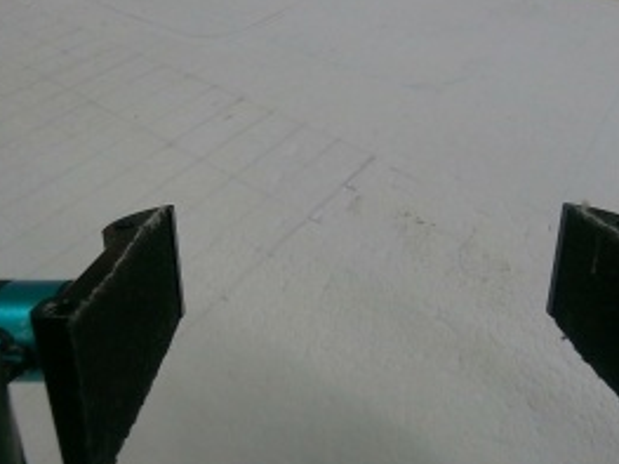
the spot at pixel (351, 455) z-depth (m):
0.133
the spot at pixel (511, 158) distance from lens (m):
0.222
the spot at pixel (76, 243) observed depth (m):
0.184
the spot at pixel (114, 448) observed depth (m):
0.073
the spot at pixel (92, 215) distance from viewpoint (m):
0.195
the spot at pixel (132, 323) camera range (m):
0.080
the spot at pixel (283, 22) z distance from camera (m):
0.322
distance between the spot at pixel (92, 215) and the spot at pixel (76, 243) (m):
0.015
